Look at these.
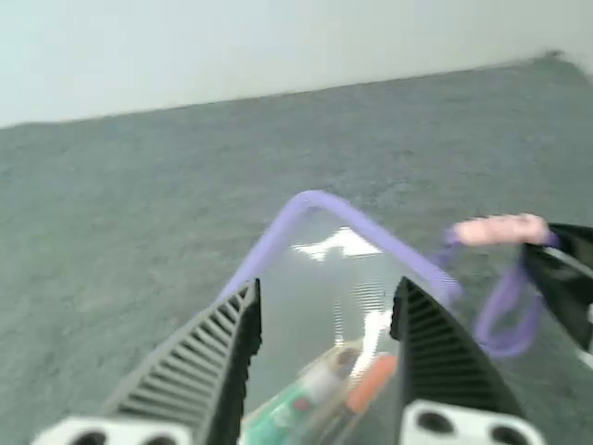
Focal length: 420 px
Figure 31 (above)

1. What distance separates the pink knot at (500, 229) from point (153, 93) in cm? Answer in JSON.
{"result_cm": 42.5}
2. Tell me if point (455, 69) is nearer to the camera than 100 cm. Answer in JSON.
{"result": true}
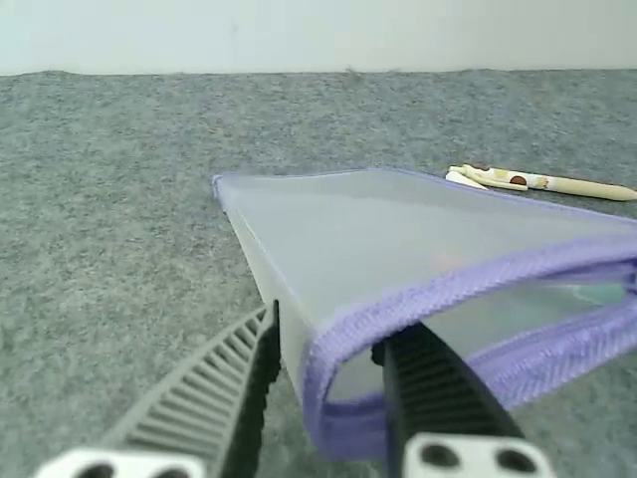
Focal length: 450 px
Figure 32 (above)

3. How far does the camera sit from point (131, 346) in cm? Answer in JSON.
{"result_cm": 22.2}
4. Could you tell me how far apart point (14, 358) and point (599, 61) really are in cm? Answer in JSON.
{"result_cm": 61.4}
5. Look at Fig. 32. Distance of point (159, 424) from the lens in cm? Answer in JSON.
{"result_cm": 8.1}
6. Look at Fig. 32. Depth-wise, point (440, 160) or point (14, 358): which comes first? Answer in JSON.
{"result": "point (14, 358)"}
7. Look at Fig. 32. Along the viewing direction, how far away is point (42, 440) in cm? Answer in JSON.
{"result_cm": 18.8}
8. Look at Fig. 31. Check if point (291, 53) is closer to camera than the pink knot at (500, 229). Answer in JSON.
{"result": false}
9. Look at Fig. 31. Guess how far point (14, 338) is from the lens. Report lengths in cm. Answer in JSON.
{"result_cm": 33.3}
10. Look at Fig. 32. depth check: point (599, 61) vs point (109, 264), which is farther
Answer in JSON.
{"result": "point (599, 61)"}
